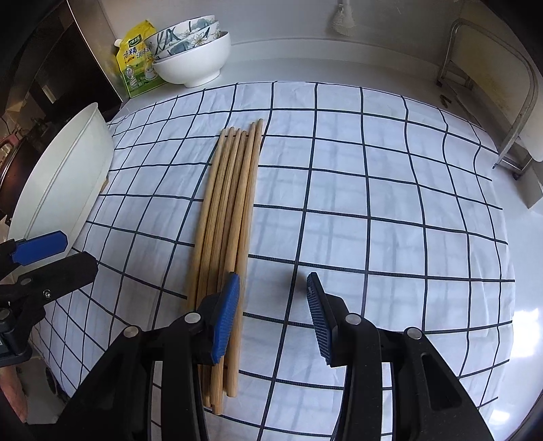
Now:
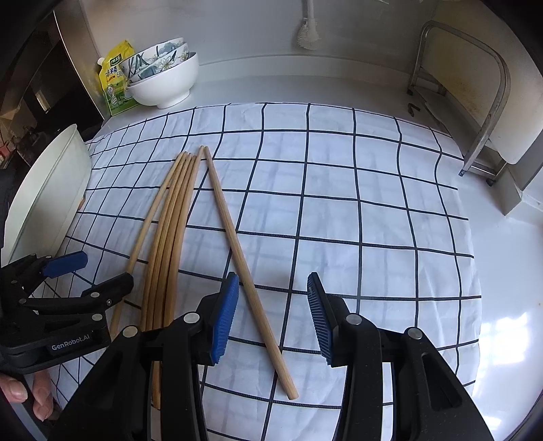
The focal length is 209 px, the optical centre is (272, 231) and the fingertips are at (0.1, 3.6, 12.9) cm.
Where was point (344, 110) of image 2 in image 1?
[394, 96]
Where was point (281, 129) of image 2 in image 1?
[334, 110]
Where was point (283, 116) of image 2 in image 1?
[337, 97]
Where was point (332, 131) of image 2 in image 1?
[385, 116]
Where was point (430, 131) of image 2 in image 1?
[469, 124]
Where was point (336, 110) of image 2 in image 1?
[387, 96]
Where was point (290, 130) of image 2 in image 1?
[343, 111]
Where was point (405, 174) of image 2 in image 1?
[450, 162]
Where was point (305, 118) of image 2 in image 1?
[359, 101]
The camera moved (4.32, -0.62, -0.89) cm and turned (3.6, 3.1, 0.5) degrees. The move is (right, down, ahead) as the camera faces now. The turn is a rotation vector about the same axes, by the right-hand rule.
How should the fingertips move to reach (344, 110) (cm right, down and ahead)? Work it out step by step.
Match in image 1: (394, 96)
Lens distortion: too large to triangulate
Depth ~ 17.9 cm
Right of the camera ~ 7.3 cm
Down from the camera ~ -12.5 cm
From the fingertips = (right, down, depth) - fingertips = (7.3, -12.5, 17.9) - (0.1, 3.6, 12.9) = (7.2, -16.1, 5.0) cm
Between the fingers? no
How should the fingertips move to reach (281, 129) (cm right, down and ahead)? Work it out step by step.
Match in image 1: (334, 110)
Lens distortion: too large to triangulate
Depth ~ 19.8 cm
Right of the camera ~ 0.9 cm
Down from the camera ~ -10.6 cm
From the fingertips = (right, down, depth) - fingertips = (0.9, -10.6, 19.8) - (0.1, 3.6, 12.9) = (0.8, -14.2, 6.9) cm
Between the fingers? no
